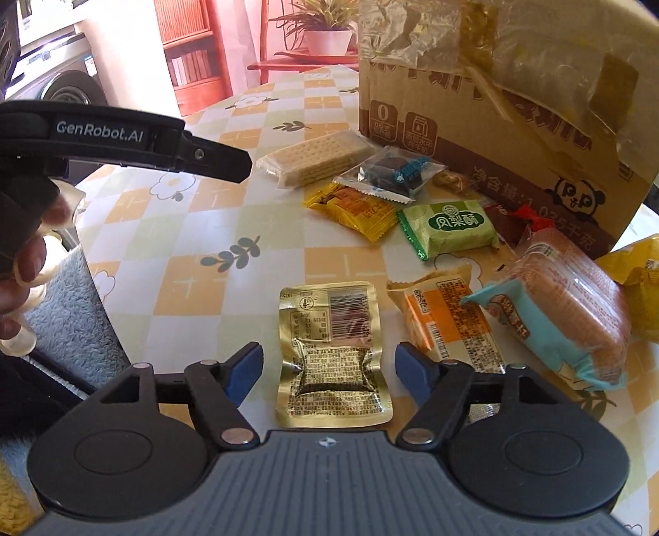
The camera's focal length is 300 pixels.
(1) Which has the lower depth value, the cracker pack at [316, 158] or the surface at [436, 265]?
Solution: the surface at [436, 265]
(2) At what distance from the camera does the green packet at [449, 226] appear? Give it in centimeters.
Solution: 20.6 cm
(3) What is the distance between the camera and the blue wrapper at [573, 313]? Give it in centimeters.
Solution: 11.4 cm
